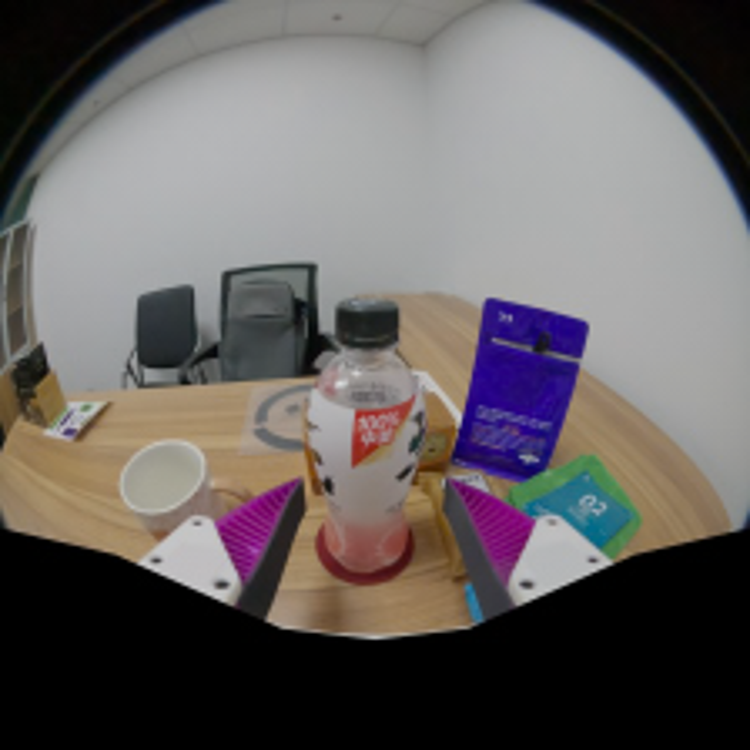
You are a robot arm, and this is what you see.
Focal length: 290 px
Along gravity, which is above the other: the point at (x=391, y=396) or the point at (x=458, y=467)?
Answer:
The point at (x=391, y=396)
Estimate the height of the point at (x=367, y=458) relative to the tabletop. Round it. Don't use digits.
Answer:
Fifteen centimetres
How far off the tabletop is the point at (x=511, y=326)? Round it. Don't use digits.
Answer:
Seventeen centimetres
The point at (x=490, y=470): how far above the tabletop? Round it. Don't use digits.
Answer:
Zero centimetres
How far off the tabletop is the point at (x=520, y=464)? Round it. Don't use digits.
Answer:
Two centimetres
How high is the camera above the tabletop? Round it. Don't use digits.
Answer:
Twenty-four centimetres
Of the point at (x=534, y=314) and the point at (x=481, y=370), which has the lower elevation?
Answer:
The point at (x=481, y=370)
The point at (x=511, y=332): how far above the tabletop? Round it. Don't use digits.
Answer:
Sixteen centimetres
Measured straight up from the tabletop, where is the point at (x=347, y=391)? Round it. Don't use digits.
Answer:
Eighteen centimetres
